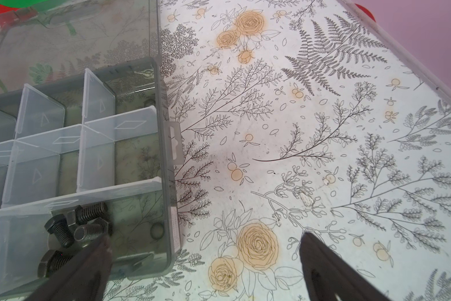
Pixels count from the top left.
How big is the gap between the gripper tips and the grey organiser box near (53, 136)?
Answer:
Roughly 19.9 cm.
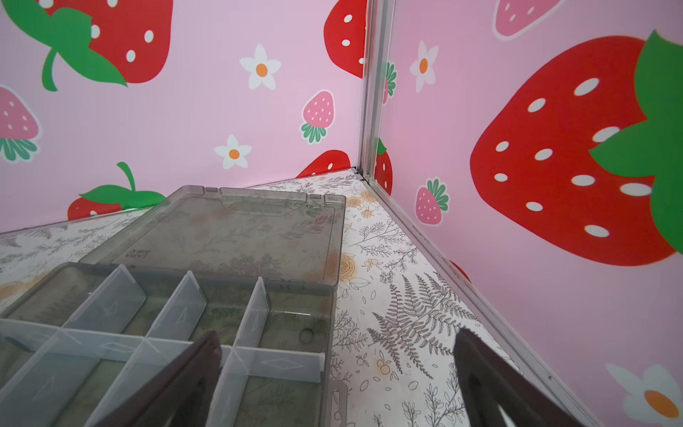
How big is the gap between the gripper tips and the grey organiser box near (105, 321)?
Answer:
Roughly 27.1 cm.
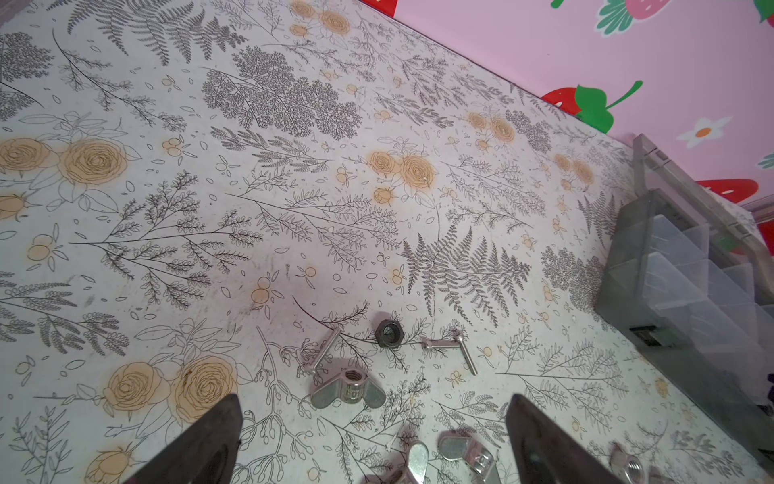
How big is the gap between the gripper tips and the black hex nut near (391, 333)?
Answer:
Roughly 13.6 cm.
